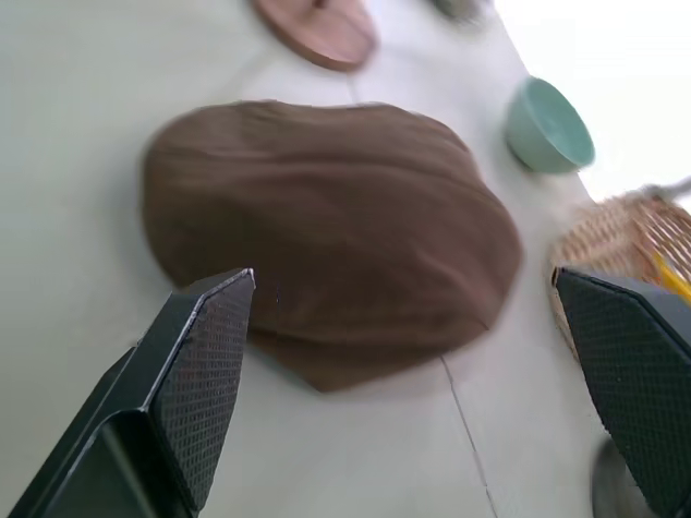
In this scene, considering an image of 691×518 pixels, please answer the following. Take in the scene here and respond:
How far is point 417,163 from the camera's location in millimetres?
274

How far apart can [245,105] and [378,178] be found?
0.111 meters

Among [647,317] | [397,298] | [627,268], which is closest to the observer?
[647,317]

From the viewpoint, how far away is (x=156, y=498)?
6.2 cm

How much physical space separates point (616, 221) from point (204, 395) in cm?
47.8

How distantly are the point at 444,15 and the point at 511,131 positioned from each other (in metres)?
0.225

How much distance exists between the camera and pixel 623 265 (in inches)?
16.94

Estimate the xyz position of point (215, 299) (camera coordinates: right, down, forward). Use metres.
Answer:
(-0.024, 0.007, 0.079)

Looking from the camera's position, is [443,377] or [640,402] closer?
[640,402]

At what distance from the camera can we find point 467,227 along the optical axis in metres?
0.271

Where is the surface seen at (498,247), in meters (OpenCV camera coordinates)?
(0.103, -0.008, 0.290)

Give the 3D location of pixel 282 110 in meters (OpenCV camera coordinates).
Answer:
(-0.042, -0.100, 0.291)

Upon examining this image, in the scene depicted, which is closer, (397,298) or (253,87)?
(397,298)

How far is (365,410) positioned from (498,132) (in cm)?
42.0

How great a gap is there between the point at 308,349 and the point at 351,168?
0.107 metres

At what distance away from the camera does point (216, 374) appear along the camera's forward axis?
0.078 meters

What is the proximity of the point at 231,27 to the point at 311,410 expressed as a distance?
32.4 centimetres

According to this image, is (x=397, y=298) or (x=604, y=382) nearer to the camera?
(x=604, y=382)

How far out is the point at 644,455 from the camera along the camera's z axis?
7.2 centimetres

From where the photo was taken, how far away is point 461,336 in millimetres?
260

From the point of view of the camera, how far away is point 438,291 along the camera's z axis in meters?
0.243

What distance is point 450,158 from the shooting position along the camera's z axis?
29.6 centimetres

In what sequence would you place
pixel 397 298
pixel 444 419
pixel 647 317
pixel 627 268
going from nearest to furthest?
pixel 647 317
pixel 397 298
pixel 444 419
pixel 627 268
